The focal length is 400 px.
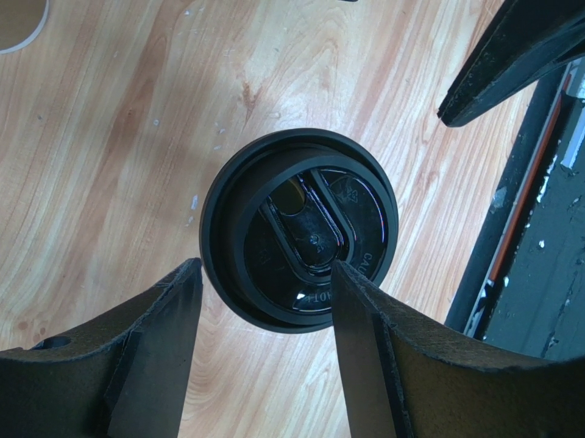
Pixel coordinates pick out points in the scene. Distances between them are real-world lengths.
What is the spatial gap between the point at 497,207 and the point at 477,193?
1.07 inches

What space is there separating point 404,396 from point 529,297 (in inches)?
12.50

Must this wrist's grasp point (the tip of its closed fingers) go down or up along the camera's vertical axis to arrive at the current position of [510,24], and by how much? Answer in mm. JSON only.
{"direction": "up", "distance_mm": 61}

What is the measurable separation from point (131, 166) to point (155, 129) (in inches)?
1.05

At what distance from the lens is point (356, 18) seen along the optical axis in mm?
270

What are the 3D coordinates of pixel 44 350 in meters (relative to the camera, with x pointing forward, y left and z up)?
(0.064, 0.042, -0.022)

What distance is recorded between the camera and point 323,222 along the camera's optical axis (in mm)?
159

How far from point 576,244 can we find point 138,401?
1.231 ft

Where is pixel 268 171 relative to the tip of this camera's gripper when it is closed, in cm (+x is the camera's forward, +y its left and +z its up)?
(0.2, -0.1, 3.8)

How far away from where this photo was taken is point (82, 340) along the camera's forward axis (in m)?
0.071

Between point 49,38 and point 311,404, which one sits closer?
point 49,38

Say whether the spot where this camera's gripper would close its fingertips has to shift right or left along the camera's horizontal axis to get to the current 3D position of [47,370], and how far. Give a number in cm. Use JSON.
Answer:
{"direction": "left", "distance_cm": 1.8}

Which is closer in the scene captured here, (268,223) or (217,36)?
(268,223)

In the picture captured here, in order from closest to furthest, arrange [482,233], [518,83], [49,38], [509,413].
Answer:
[509,413], [518,83], [49,38], [482,233]

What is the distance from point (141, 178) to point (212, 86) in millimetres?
73

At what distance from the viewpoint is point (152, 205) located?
241 mm

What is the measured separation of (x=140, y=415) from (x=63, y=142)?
7.79 inches

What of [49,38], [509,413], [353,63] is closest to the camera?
[509,413]

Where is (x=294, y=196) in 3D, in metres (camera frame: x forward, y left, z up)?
(0.154, 0.000, 0.009)

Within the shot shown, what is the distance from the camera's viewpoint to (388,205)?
0.538ft

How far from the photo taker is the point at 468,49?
29.9cm

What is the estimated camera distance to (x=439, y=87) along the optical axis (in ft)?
0.965

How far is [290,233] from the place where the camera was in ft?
0.510

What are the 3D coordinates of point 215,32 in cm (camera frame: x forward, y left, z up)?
(24.3, 4.8, 11.6)

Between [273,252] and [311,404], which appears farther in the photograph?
[311,404]

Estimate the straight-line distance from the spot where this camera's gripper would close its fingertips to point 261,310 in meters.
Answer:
0.017

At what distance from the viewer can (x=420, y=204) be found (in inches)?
11.73
